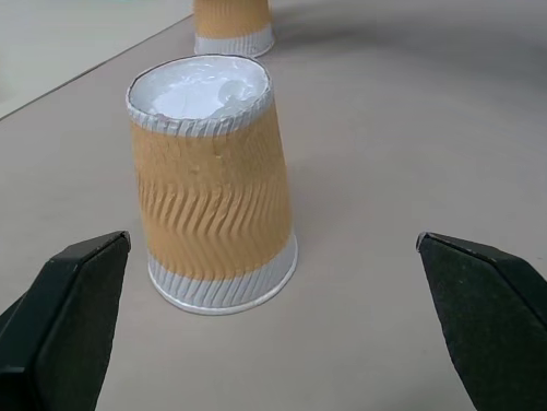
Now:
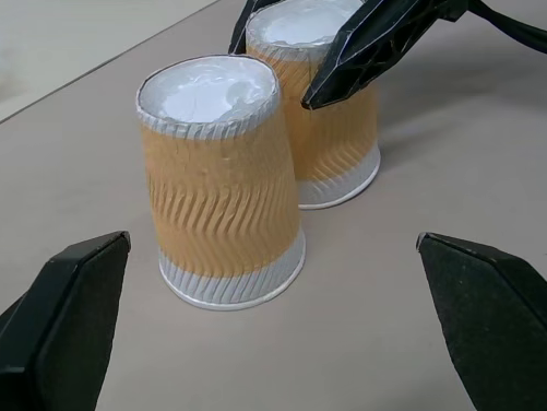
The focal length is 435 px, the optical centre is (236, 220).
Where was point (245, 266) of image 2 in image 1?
[236, 268]
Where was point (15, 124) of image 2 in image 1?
[0, 129]
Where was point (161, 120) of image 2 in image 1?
[151, 117]
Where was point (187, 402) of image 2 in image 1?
[179, 410]
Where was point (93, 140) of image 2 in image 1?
[80, 145]
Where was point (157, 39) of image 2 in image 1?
[145, 46]
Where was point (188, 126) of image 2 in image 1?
[179, 122]
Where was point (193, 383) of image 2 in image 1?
[186, 389]
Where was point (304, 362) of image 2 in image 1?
[299, 366]
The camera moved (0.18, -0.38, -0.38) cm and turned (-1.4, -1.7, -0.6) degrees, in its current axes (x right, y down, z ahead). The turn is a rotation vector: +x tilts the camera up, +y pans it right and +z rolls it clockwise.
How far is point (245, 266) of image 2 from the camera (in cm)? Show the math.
Match in image 1: (236, 268)
Lens distortion: small
Without the rotation = (236, 268) rotated by (1.4, 1.7, 0.6) degrees = (248, 257)
Disparity in y = 257 - 266 = -9 px, too small to triangulate
Estimated depth ≈ 18.0 cm
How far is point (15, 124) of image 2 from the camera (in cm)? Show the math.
Match in image 1: (0, 129)
Lens distortion: small
Without the rotation = (0, 129) rotated by (1.4, 1.7, 0.6) degrees = (16, 117)
Disparity in y = 117 - 124 = -7 px, too small to triangulate
Estimated depth ≈ 32.3 cm
